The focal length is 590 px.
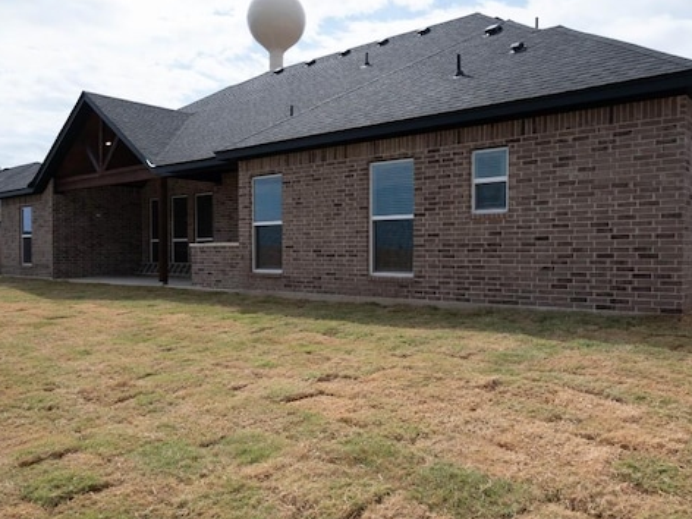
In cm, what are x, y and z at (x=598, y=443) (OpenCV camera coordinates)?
(152, 110, 343)

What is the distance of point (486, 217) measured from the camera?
354 inches

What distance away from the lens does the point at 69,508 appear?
3059 millimetres

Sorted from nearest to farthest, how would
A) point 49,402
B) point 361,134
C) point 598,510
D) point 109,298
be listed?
point 598,510 → point 49,402 → point 361,134 → point 109,298

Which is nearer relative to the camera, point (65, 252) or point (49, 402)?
point (49, 402)

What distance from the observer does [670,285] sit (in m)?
7.33

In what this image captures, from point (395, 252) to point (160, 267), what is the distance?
26.2ft

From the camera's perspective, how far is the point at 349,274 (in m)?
10.9

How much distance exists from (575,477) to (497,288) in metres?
5.99

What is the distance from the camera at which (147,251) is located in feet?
67.1

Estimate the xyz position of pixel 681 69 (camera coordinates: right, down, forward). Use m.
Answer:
(4.09, -2.32, 7.08)

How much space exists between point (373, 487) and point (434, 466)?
15.9 inches

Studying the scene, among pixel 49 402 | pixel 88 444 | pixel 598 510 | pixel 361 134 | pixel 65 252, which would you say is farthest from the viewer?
pixel 65 252

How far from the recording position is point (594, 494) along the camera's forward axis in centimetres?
283

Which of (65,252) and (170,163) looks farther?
(65,252)

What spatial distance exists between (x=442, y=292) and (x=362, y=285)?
1.69 m

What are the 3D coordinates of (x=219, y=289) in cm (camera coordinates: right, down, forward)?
(-289, 69, 1350)

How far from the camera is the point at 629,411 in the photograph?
393 centimetres

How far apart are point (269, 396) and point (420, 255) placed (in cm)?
559

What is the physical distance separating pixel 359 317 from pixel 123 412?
4457 millimetres

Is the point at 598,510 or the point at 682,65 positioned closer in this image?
the point at 598,510

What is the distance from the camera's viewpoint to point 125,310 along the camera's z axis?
10500 mm

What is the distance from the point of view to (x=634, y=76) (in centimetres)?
739
